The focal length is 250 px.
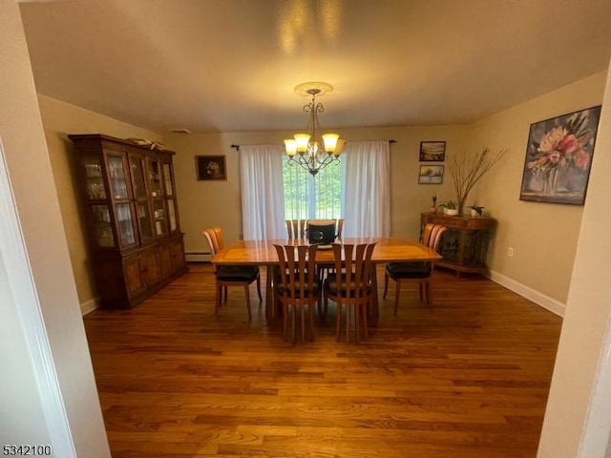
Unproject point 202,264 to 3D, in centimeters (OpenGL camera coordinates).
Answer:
(-187, -65, -454)

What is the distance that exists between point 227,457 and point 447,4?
106 inches

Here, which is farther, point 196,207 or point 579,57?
point 196,207

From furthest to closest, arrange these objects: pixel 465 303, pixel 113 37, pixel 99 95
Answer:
1. pixel 465 303
2. pixel 99 95
3. pixel 113 37

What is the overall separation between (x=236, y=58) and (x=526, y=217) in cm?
356

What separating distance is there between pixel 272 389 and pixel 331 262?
3.64 ft

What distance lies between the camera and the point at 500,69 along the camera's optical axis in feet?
6.89

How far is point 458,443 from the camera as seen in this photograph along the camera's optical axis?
1379 mm

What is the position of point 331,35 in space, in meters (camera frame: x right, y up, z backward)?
(0.17, 1.23, -1.59)

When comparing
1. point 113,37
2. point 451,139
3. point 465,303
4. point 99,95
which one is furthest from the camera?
point 451,139

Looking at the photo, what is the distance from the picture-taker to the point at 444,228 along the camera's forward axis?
275cm

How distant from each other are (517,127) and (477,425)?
3315 mm

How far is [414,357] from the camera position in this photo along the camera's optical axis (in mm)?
2057

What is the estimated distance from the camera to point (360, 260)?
2.08m

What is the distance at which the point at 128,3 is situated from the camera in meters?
1.27

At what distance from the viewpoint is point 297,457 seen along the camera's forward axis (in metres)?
1.32

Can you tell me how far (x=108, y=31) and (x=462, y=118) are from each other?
413 cm

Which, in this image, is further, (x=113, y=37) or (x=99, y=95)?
(x=99, y=95)

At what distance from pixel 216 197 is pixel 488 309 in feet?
14.0

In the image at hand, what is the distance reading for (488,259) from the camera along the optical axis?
368 centimetres

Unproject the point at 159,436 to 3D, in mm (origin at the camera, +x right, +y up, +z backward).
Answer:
(-844, -1204, -1448)

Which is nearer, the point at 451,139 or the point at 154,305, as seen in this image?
the point at 154,305

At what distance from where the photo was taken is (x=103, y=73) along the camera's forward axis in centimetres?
200
